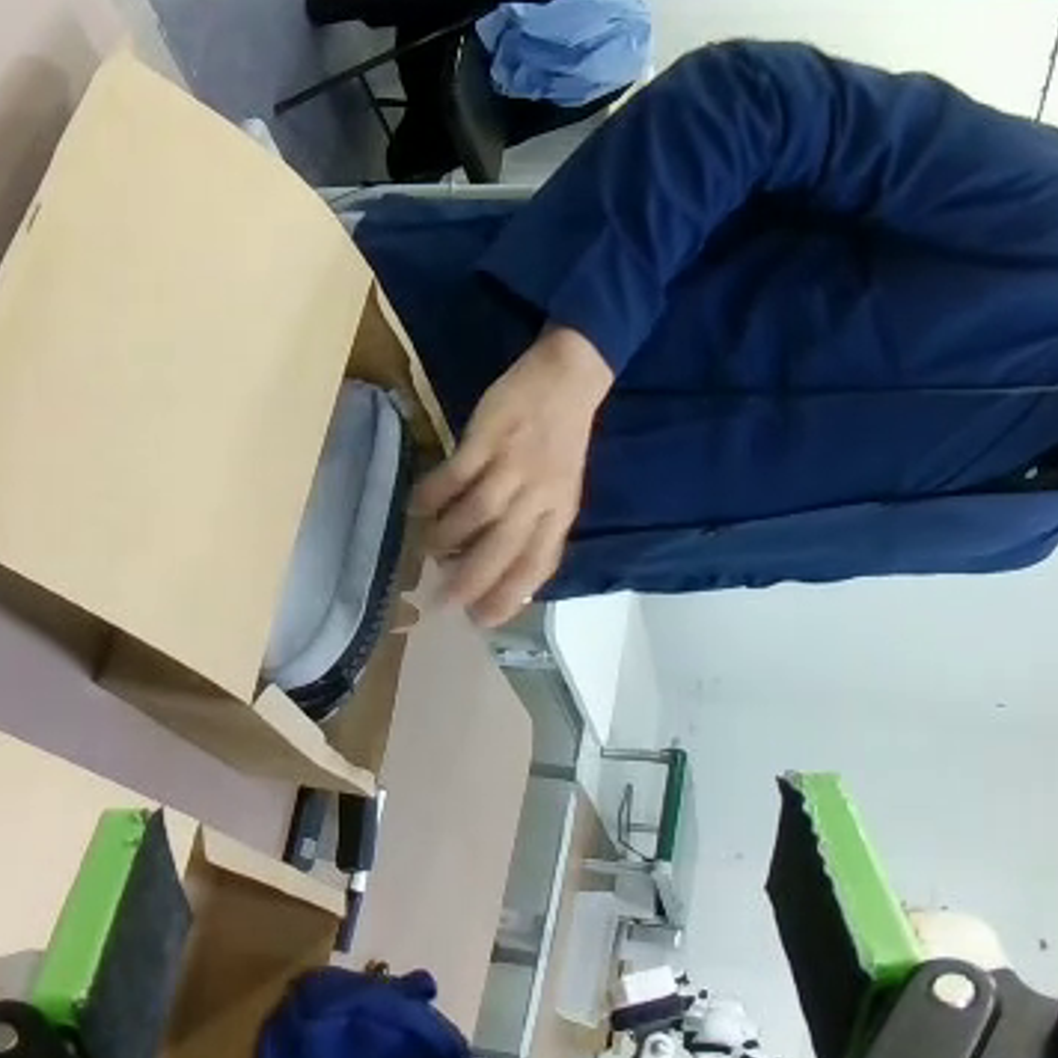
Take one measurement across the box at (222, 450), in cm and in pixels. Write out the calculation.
Real size: about 25.4 cm
Edge pixels: (109, 684), (335, 220)
Apparent size = sqrt((335 - 109)^2 + (684 - 220)^2) = 516 px
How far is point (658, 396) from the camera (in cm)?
75.2
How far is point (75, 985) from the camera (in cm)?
9.9
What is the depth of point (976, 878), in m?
3.447
